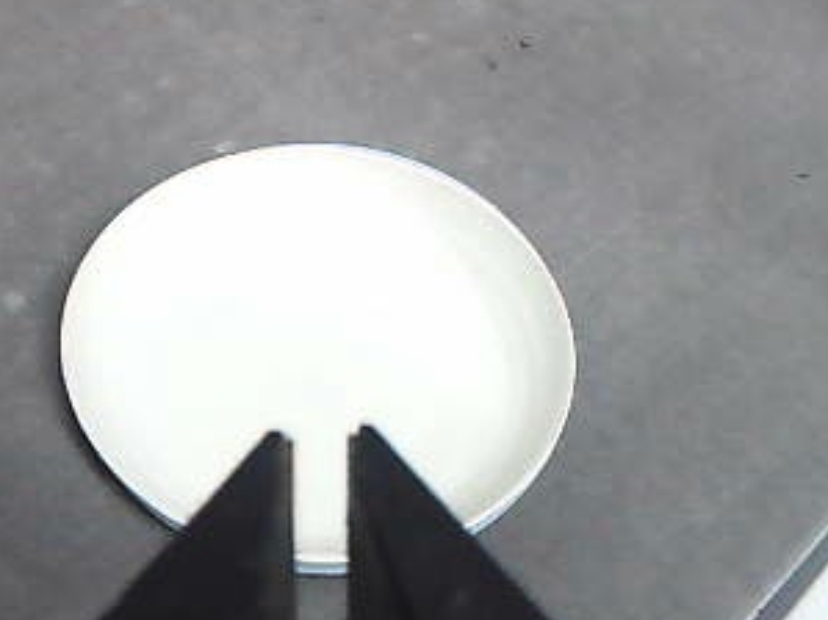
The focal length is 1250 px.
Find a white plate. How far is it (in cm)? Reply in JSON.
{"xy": [297, 289], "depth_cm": 53.8}
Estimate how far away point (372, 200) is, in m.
0.563
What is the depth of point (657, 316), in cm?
54.2
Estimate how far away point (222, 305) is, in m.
0.531
